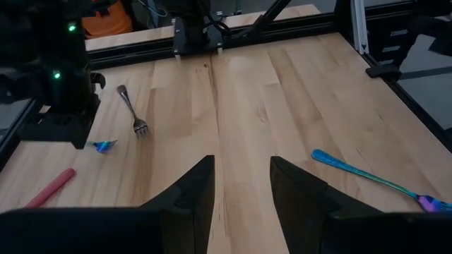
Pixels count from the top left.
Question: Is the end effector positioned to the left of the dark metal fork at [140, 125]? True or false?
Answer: false

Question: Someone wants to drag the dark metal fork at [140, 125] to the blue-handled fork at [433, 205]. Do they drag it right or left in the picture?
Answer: right

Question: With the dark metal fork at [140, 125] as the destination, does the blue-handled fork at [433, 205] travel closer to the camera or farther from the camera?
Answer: farther

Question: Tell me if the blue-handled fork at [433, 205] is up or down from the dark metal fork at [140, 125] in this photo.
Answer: down

